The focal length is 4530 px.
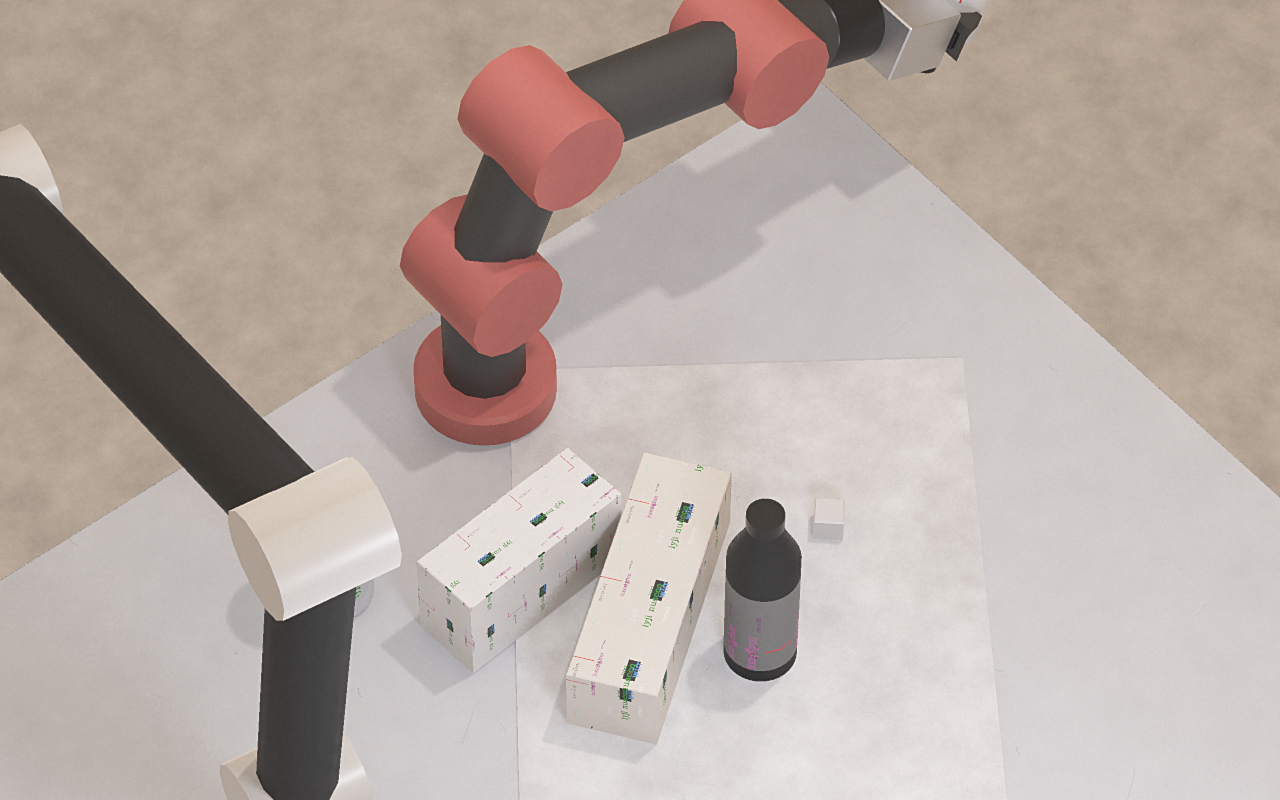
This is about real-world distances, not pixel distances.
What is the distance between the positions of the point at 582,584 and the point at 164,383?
2.052ft

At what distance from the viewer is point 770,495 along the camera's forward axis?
11.958ft

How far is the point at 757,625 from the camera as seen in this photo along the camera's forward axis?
347.5 cm

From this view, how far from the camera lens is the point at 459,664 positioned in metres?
3.55

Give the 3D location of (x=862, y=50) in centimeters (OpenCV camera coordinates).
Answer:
(18.1, -28.4, 367.5)

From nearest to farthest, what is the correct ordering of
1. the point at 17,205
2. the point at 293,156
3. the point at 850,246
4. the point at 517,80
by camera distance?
the point at 17,205 < the point at 517,80 < the point at 850,246 < the point at 293,156

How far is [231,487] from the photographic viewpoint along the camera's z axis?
2964 mm

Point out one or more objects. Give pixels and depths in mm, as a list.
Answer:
- box (648, 598): 3500 mm

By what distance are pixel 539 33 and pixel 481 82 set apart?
5.601 ft

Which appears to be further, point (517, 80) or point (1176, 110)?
point (1176, 110)

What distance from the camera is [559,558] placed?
352.7cm

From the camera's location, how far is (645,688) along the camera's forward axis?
3.45 metres

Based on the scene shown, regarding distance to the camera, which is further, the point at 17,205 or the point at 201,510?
the point at 201,510

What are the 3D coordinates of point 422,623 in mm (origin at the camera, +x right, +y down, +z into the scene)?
(-171, 176, 3562)

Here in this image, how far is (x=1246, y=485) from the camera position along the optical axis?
3.65m

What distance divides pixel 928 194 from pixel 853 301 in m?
0.13

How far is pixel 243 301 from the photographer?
4.95 m

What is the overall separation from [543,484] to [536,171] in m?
0.26
